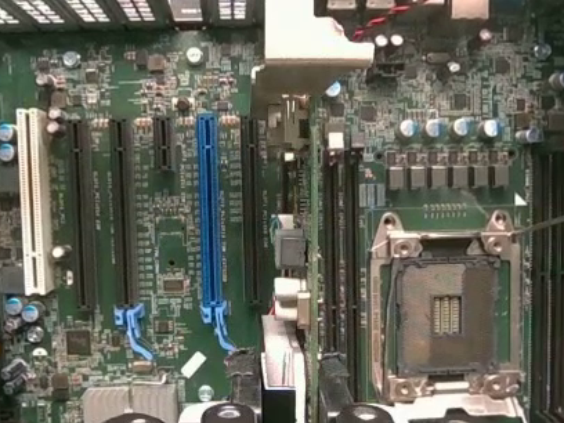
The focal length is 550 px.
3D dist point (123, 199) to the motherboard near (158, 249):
2.9 cm
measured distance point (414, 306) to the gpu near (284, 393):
15.4 cm
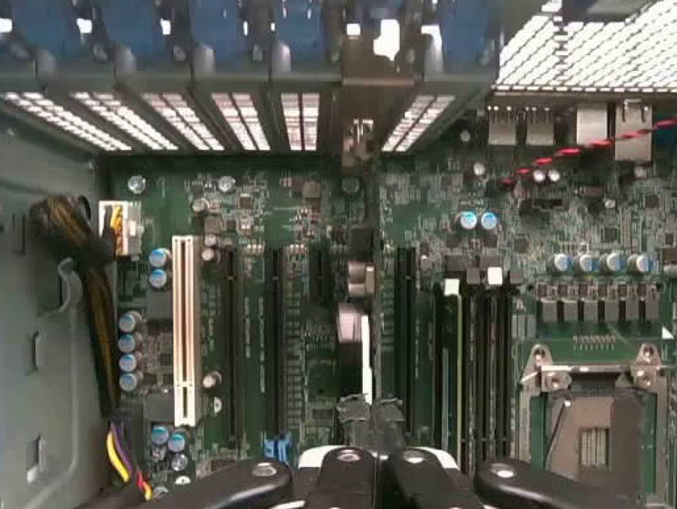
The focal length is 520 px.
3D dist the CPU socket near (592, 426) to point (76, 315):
24.5 cm
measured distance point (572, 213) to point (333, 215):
11.7 cm
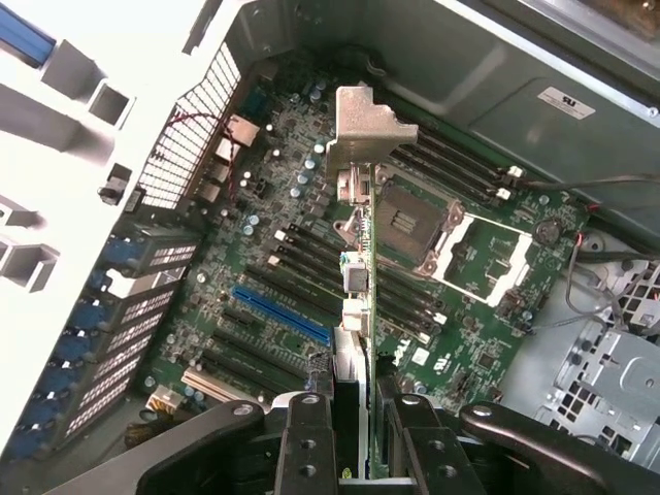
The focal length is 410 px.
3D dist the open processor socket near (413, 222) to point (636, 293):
20.4 cm
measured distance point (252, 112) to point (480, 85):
17.6 cm
